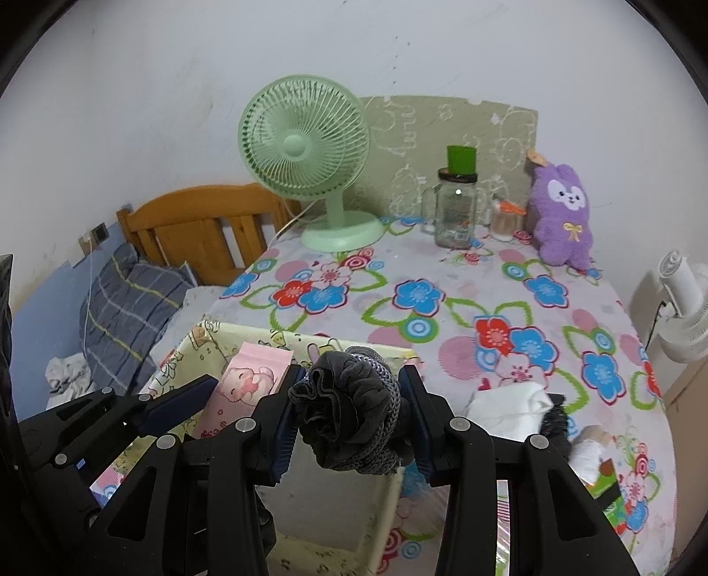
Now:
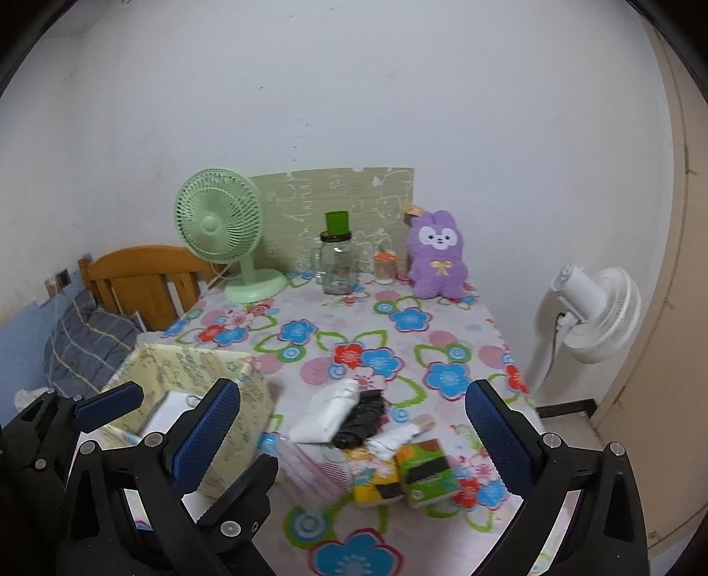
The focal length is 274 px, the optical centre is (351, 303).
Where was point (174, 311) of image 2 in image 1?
[231, 260]
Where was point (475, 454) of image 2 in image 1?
[630, 472]
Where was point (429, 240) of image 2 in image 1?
[560, 197]
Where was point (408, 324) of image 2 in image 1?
[548, 296]
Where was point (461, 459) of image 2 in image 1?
[620, 478]
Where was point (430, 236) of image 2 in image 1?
[561, 192]
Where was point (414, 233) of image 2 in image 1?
[541, 186]
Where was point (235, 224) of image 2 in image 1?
[330, 147]
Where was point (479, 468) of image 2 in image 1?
[632, 488]
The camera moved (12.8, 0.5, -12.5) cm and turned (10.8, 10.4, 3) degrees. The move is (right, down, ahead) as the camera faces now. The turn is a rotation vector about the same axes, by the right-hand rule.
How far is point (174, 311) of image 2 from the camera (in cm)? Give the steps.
Same point in image 1: (231, 260)
Lens distortion: too large to triangulate
Depth ≈ 90.1 cm
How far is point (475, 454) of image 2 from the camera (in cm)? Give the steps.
Same point in image 1: (630, 472)
Lens distortion: too large to triangulate
Depth ≈ 26.3 cm
